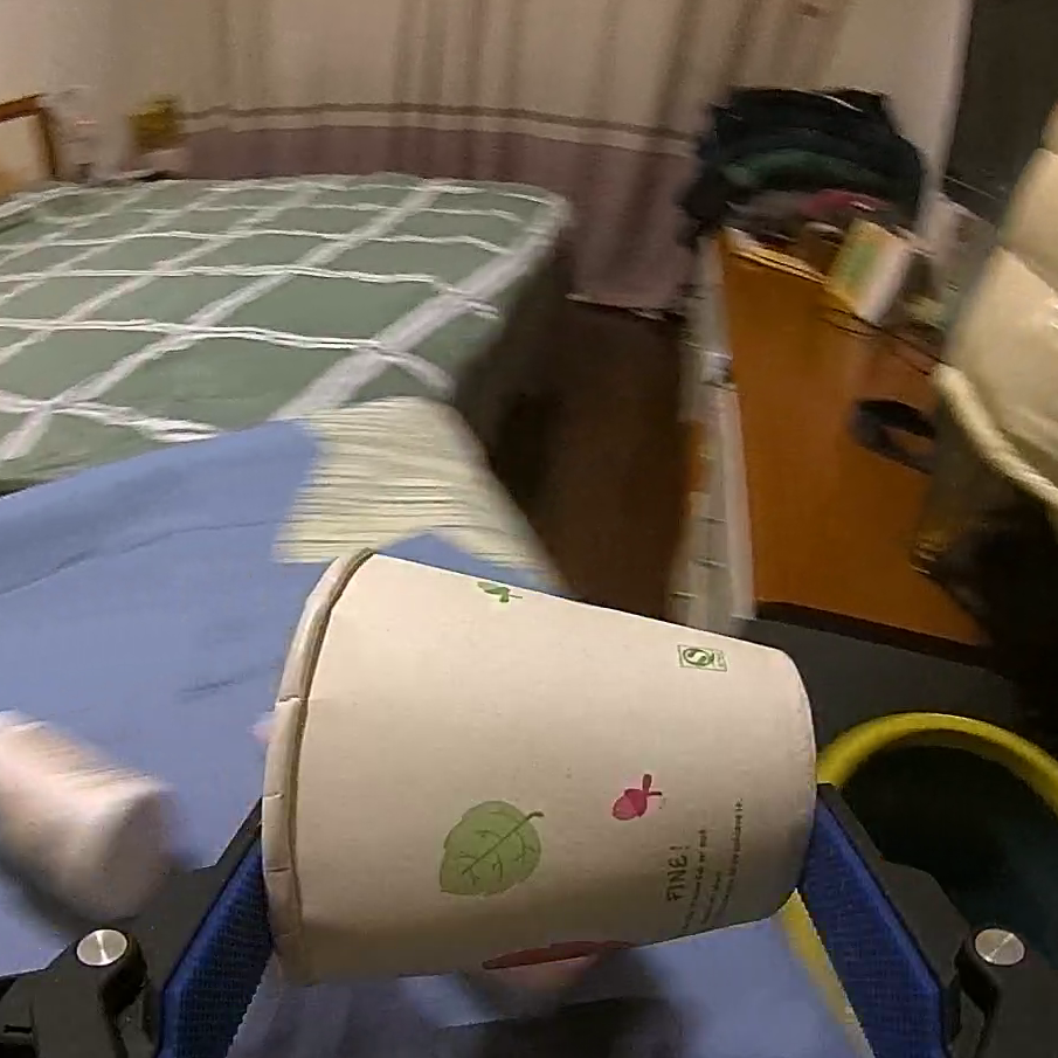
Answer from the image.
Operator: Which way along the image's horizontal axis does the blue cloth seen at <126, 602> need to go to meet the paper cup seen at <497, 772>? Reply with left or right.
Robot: Right
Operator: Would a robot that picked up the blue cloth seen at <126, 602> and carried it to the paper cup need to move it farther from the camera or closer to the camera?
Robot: Closer
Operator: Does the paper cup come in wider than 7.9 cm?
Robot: Nope
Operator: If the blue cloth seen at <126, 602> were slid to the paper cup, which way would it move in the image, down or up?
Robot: Down
